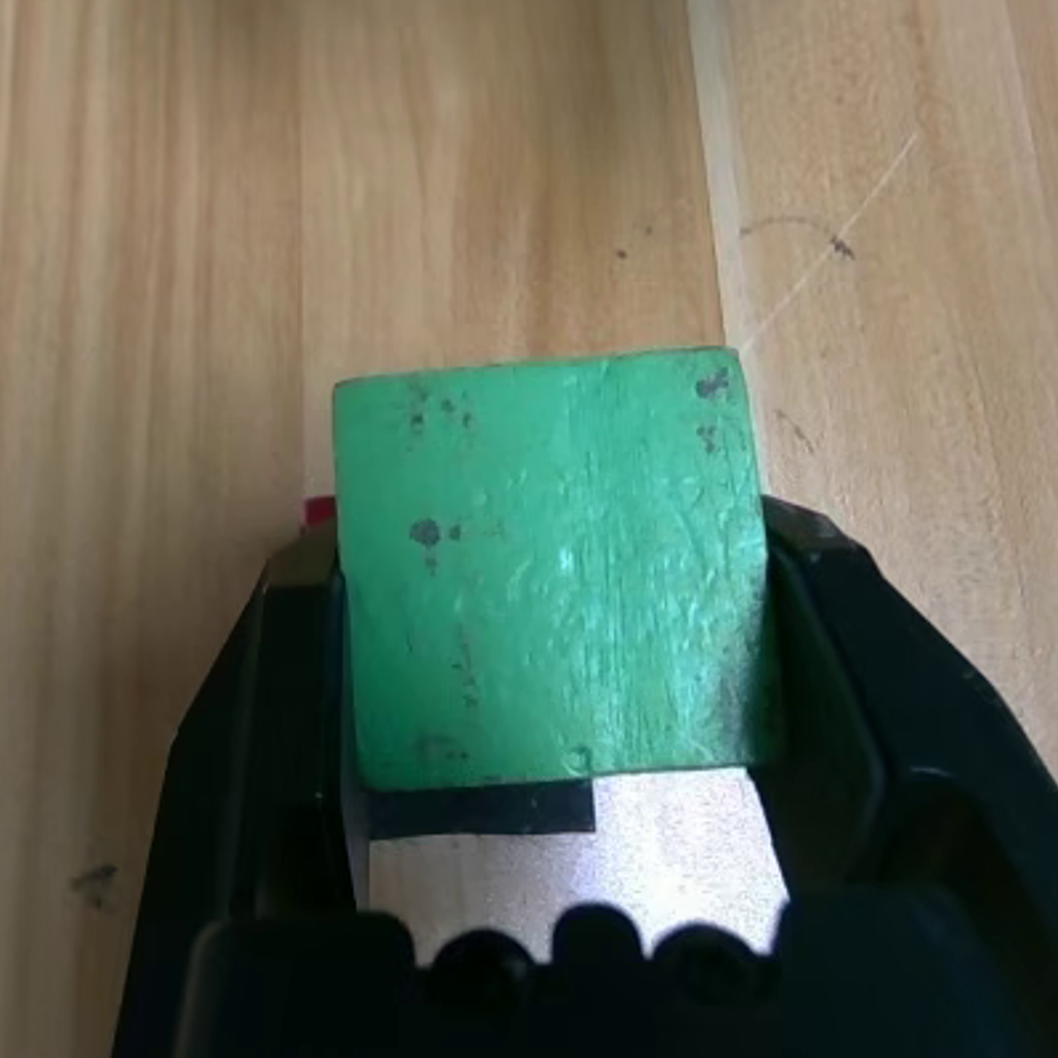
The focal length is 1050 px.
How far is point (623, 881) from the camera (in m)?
0.177
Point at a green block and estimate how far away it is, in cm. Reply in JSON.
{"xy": [554, 527], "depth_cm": 10.2}
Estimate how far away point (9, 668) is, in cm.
18.2
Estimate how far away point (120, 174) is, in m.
0.205
